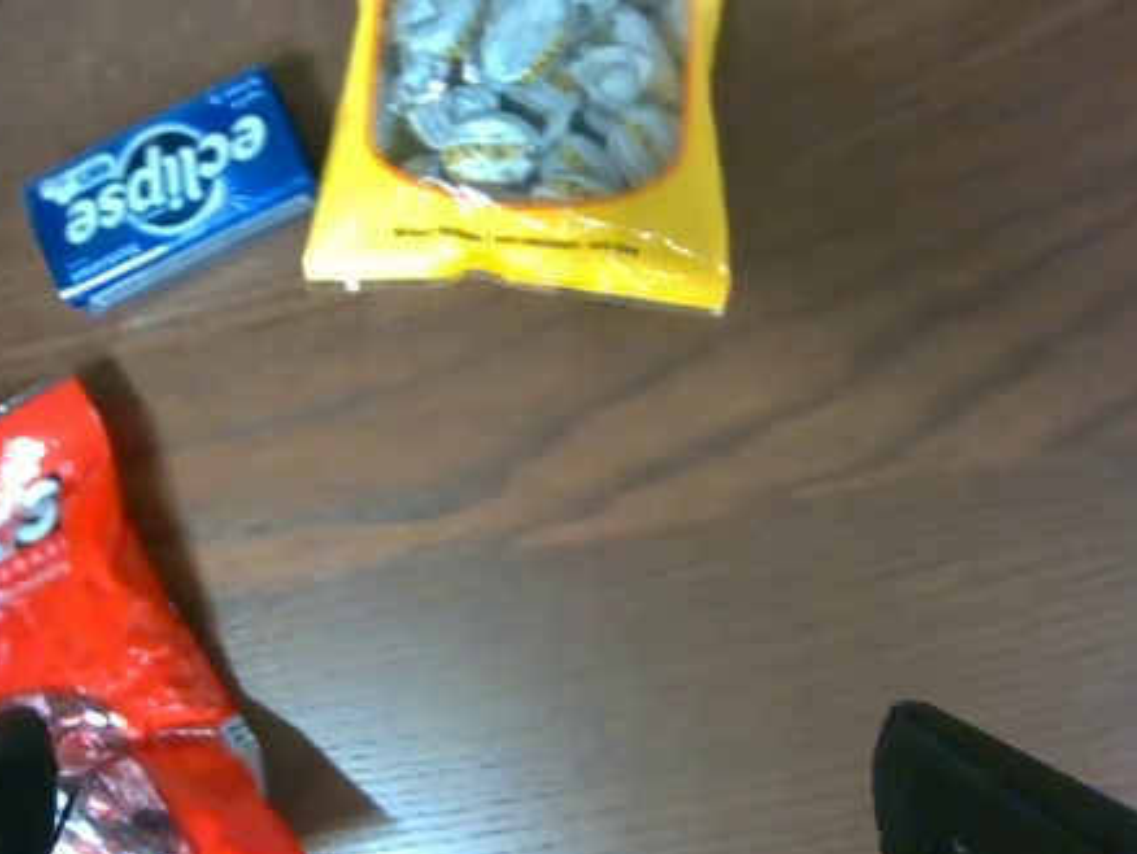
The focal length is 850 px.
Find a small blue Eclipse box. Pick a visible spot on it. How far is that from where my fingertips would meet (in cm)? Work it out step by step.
Where the fingertips would meet: pixel (450, 772), depth ≈ 9.5 cm
Small blue Eclipse box: pixel (170, 183), depth ≈ 22.6 cm
Forward = object depth - fingertip depth = 22.6 - 9.5 = 13.1 cm
Right of the fingertips ≈ -7.6 cm
Down from the fingertips ≈ -11.0 cm
Distance = √(forward² + right² + down²) = √(13.1² + (-7.6)² + (-11.0)²) = 18.7 cm
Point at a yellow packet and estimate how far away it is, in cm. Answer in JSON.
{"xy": [525, 131], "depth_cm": 21.3}
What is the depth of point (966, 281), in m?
0.221
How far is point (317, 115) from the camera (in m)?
0.244
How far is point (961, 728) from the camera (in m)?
0.084
